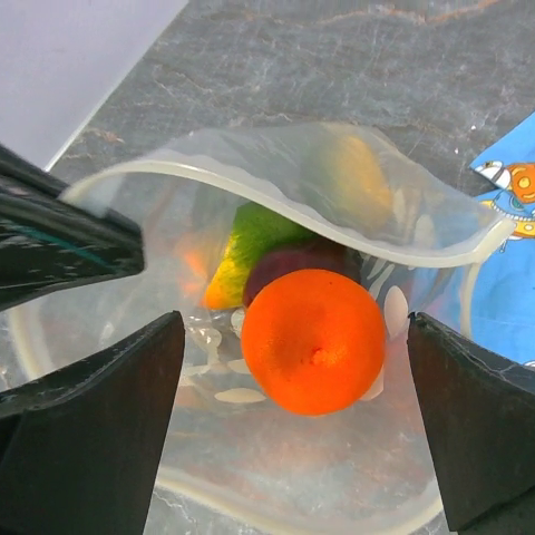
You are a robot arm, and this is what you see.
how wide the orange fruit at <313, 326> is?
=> 74 millimeters
